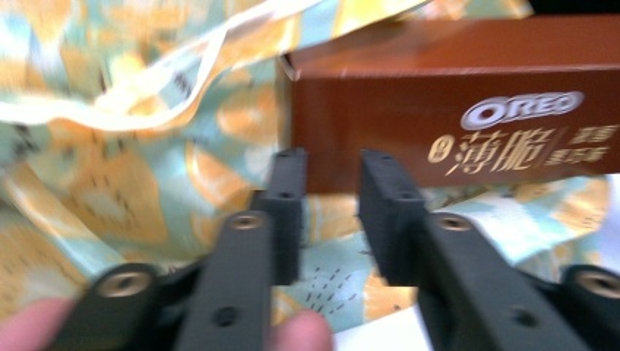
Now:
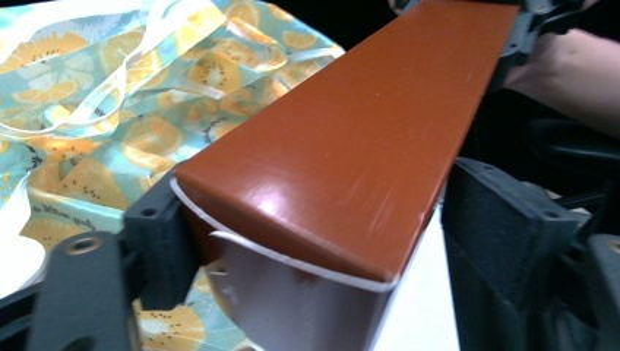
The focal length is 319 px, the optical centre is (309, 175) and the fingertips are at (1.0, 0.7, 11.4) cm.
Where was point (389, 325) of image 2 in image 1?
out of view
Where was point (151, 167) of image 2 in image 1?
[217, 201]
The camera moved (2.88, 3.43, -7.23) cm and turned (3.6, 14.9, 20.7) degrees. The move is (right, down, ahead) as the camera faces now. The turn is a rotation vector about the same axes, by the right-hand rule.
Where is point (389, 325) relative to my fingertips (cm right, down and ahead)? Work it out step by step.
Match in image 1: out of view, so can't triangulate
Estimated depth ≈ 18.2 cm
Right of the camera = (x - centre x) · depth / focal length = (389 - 309) · 18.2 / 319 = 4.6 cm
Down from the camera = (y - centre y) · depth / focal length = (325 - 175) · 18.2 / 319 = 8.6 cm
Offset = (right, down, depth) - fingertips = (4.6, 8.6, 18.2) - (1.0, 0.7, 11.4) = (3.6, 7.9, 6.8) cm
If I closed now, would that point be between the fingertips? no
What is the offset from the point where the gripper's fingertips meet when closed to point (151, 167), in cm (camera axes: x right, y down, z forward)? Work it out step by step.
Match in image 1: (217, 201)
Lens distortion: small
Without the rotation = (217, 201) rotated by (-3.6, -14.9, -20.7) degrees = (140, 276)
Disparity in y = 276 - 167 = 109 px
Pixels from centre = 276 - 175 = 101 px
Depth = (focal length · move down - pixels from centre · move ahead) / disparity = (319 · 3.43 - 101 · (-7.23)) / 109 = (1094.17 - (-730.23)) / 109 = 1824.4 / 109 = 16.7 cm
Right of the camera = (x - centre x) · depth / focal length = (151 - 309) · 16.7 / 319 = -8.3 cm
Down from the camera = (y - centre y) · depth / focal length = (167 - 175) · 16.7 / 319 = -0.4 cm
Offset = (right, down, depth) - fingertips = (-8.3, -0.4, 16.7) - (1.0, 0.7, 11.4) = (-9.3, -1.1, 5.3) cm
If I closed now, would that point be between the fingertips? no
